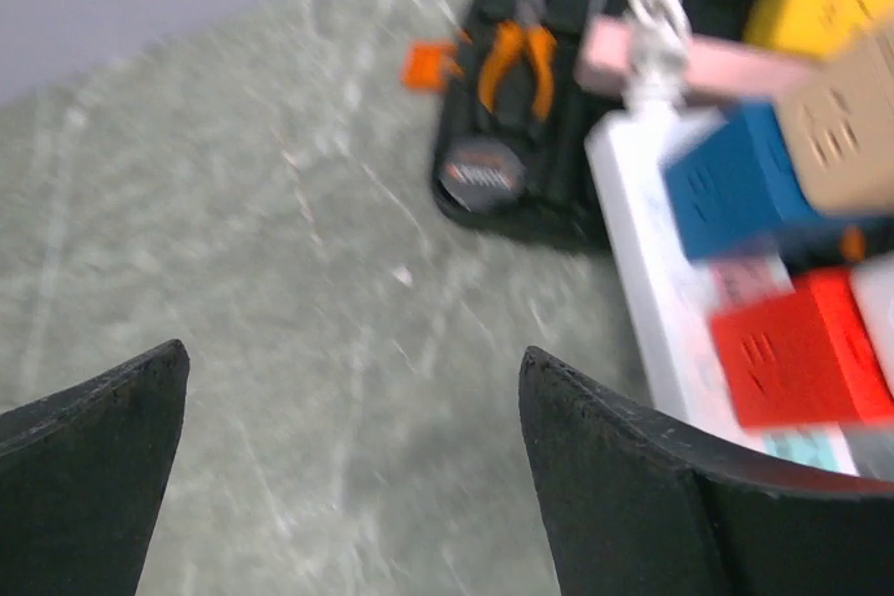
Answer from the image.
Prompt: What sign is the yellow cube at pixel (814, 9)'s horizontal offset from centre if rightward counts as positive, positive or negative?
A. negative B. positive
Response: B

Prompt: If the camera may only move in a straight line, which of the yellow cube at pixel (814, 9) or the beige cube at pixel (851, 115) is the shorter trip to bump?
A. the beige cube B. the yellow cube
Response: A

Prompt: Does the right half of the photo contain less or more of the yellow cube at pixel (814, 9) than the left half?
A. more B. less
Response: A

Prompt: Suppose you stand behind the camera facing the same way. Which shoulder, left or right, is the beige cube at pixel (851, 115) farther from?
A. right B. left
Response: B

